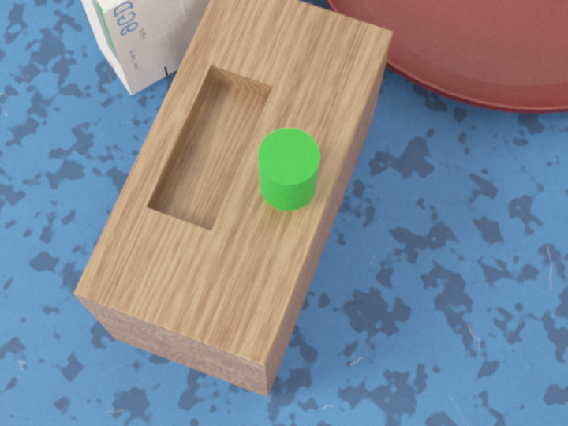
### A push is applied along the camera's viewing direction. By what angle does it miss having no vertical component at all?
Roughly 71°

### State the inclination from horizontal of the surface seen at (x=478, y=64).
Roughly 0°

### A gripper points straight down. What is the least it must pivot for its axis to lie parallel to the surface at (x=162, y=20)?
Roughly 0°

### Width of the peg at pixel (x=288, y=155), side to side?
Roughly 20 millimetres

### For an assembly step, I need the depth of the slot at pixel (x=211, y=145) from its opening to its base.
Roughly 12 millimetres

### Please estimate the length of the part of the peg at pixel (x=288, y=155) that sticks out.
Roughly 25 millimetres

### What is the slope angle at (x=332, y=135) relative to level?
Roughly 0°

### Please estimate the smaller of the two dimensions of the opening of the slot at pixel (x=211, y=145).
Roughly 24 millimetres

